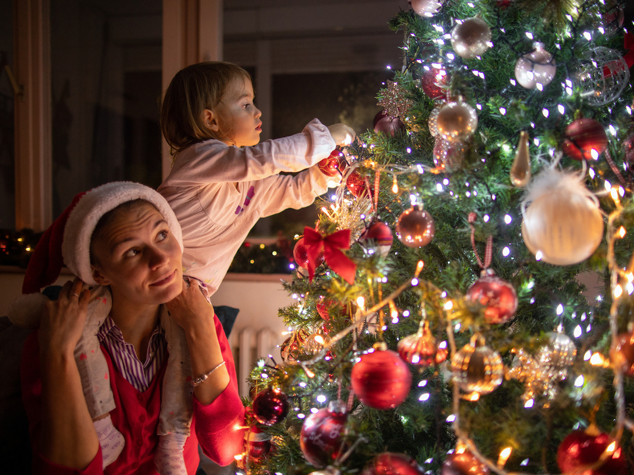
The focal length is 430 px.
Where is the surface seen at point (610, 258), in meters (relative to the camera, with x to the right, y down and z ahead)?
(0.38, 0.03, 0.55)

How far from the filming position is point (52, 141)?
2218 millimetres

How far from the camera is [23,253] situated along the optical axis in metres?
1.92

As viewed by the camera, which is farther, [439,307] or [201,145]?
[201,145]

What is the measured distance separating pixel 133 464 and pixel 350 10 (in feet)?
6.28

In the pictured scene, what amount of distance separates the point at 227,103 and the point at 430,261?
2.11ft

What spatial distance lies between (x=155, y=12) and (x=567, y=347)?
2207 millimetres

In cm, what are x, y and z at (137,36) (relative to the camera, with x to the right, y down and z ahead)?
(-88, -98, 211)

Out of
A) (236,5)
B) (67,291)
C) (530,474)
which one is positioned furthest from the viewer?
(236,5)

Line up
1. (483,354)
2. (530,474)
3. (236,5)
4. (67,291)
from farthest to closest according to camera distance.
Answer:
(236,5)
(67,291)
(530,474)
(483,354)

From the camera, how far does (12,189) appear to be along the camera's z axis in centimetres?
223

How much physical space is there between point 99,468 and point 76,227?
1.53 feet

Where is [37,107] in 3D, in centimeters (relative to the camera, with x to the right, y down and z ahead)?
(-138, -64, 214)

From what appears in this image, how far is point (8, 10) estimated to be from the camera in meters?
2.15

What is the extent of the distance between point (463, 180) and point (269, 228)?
146 centimetres

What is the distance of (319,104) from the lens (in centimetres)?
200

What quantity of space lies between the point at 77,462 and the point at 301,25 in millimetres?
1889

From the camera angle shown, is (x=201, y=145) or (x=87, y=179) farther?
(x=87, y=179)

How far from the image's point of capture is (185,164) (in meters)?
0.99

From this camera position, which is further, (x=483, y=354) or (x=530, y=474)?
(x=530, y=474)

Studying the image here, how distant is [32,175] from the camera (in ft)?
7.12

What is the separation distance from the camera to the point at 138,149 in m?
2.17

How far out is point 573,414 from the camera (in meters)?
0.57
